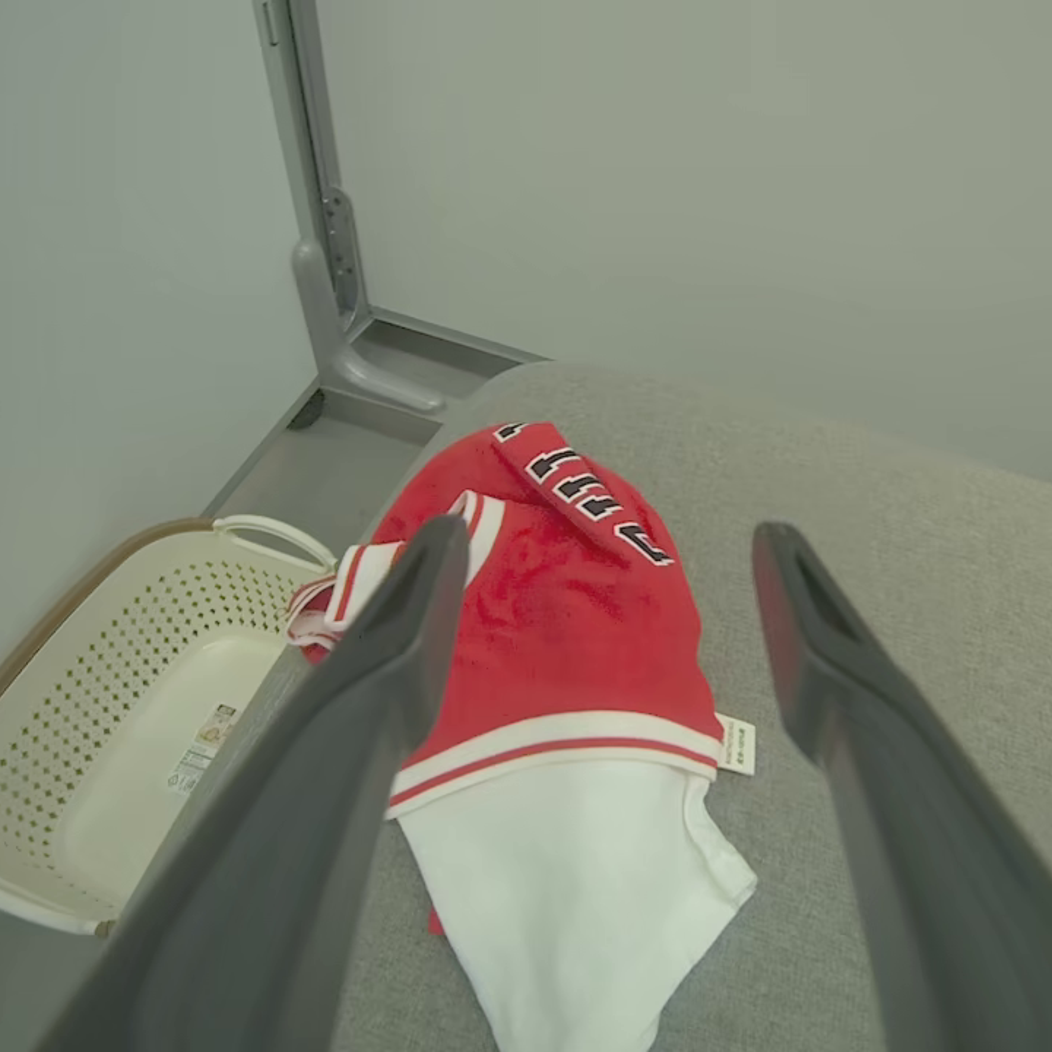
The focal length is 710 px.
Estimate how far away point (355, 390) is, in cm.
85.2
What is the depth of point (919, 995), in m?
0.055
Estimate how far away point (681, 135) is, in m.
0.680
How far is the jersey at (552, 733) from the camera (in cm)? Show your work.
Physical size ≈ 25.0 cm
Edge pixels: (422, 465), (676, 988)
Size in pixels = sqrt((676 - 422)^2 + (988 - 465)^2) = 581 px
Distance from the camera = focal length * physical size / size in pixels = 710 * 25.0 / 581 = 30.6 cm
